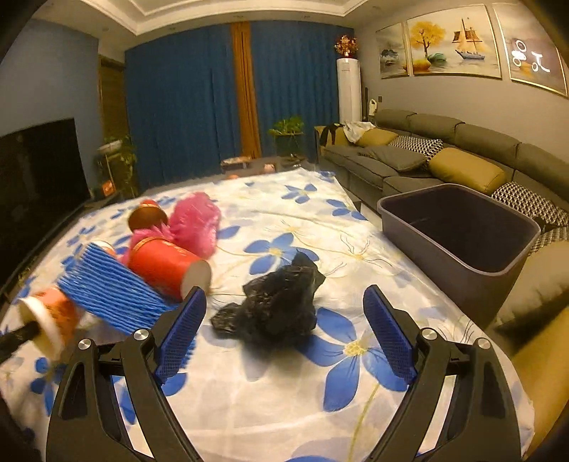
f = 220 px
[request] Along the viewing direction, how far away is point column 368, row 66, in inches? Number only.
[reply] 93.5
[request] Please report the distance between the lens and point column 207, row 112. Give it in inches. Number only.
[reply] 102.8
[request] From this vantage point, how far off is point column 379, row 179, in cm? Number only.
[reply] 145.8
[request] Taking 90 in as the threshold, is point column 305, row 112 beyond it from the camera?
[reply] Yes.
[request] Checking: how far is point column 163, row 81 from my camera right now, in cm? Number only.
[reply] 221.7
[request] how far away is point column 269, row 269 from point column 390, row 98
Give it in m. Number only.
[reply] 3.029
